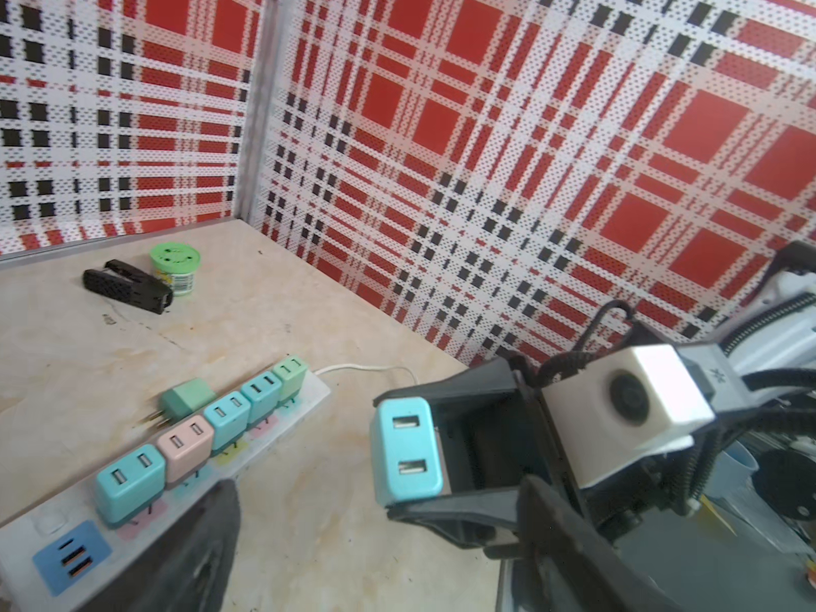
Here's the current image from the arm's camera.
Prompt: A mislabeled point sits on the teal plug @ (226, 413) although it was supposed to mark the blue socket block @ (406, 466). Is the mistake an offset to the right or left?
Response: left

Prompt: Hauling the teal plug over to the blue socket block @ (406, 466), which side of the teal plug is the trailing side, right or left?
Response: left

Prompt: Pushing it toward the image centre, which direction does the white power strip go: left or right?
Response: right

Prompt: If the blue socket block @ (406, 466) and the white power strip were slid sideways until both sat on one line of sight from the camera, which would block the view of the other, the white power strip or the blue socket block @ (406, 466)?
Response: the blue socket block

